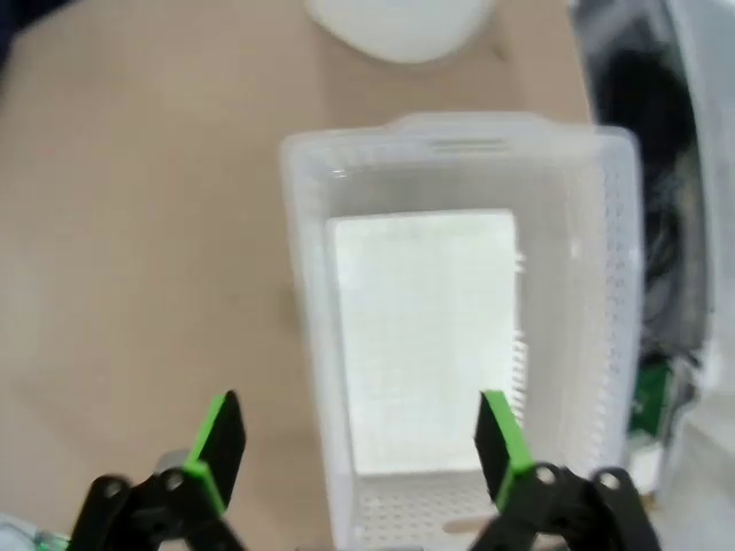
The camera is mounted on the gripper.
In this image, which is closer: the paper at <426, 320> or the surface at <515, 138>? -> surface at <515, 138>
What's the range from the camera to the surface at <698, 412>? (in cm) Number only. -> 109.7
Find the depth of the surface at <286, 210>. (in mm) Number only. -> 295
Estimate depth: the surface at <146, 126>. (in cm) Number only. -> 28.3
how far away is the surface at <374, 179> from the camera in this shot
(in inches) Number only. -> 11.4
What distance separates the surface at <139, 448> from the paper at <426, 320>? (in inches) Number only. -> 11.4
